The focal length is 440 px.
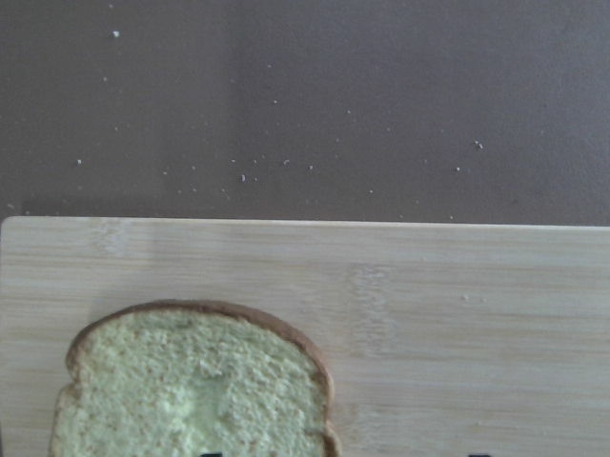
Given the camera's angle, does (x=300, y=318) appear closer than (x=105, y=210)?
Yes

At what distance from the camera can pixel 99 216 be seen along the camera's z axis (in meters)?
0.208

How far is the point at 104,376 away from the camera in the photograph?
0.560ft

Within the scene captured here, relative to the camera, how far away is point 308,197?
0.200m

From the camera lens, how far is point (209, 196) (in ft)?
0.669

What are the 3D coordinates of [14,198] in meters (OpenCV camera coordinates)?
(-0.140, -0.014, 0.211)

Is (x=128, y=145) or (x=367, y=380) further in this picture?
(x=128, y=145)

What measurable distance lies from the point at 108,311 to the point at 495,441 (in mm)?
170

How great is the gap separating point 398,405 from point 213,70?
169 millimetres

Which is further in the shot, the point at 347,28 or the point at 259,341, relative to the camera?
the point at 347,28

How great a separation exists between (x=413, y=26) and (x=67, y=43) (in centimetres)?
16.3

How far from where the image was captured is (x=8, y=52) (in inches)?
8.39

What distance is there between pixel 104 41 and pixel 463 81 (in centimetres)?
16.8

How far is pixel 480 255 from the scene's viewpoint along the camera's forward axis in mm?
180

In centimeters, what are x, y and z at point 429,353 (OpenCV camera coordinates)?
(5.1, 5.2, 18.1)

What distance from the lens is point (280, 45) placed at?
203 mm

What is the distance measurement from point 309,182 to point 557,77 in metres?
0.118

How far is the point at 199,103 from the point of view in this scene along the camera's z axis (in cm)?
20.5

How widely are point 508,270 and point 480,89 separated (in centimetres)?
8.1

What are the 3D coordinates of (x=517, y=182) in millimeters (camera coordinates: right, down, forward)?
(92, -20, 193)

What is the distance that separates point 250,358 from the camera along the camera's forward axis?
0.168 metres
